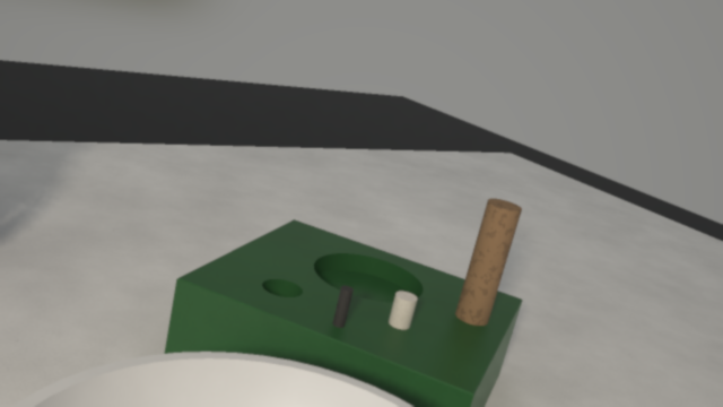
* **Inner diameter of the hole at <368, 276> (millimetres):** 48 millimetres
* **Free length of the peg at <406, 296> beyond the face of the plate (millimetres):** 12 millimetres
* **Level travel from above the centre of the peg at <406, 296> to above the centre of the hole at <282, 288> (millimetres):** 47 millimetres
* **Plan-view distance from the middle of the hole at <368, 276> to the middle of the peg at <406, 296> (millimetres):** 42 millimetres
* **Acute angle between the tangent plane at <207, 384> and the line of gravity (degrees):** 19°
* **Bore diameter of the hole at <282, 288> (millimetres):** 16 millimetres
